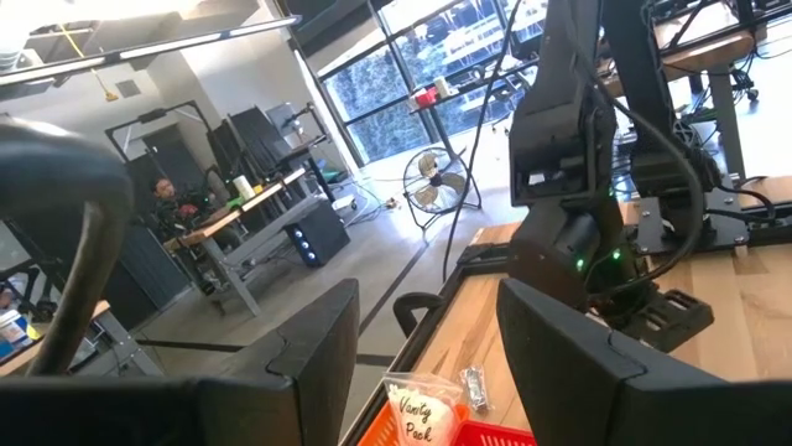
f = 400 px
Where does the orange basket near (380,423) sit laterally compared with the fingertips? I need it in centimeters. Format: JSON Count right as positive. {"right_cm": -3.3}
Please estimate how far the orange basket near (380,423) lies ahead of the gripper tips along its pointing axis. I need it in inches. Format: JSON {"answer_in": 10.8}
